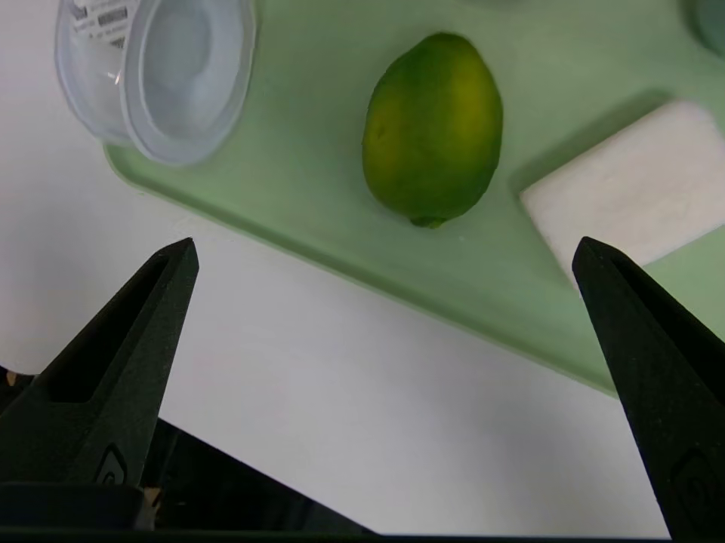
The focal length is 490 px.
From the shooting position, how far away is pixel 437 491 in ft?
0.948

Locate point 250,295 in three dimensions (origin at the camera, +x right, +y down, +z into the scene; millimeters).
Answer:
(-70, 15, 301)

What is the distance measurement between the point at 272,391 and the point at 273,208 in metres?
0.114

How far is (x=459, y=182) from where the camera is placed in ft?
0.711

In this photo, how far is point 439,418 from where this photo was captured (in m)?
0.284

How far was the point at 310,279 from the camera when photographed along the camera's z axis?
292 millimetres

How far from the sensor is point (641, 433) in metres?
0.090

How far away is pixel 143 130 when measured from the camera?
217 mm

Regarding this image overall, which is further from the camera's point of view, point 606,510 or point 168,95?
point 606,510

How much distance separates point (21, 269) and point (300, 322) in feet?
0.688

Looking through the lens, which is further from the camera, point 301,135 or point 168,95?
point 301,135

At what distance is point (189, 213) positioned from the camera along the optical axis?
0.996 ft

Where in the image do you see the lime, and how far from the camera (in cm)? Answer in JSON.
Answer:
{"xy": [434, 129], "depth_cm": 20.6}

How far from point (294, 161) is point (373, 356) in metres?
0.123

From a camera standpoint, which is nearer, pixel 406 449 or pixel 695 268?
pixel 695 268

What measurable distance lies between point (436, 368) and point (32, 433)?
236 millimetres

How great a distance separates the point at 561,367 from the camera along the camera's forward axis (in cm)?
26.7

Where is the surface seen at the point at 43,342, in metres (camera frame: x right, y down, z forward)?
(-0.227, 0.050, 0.337)
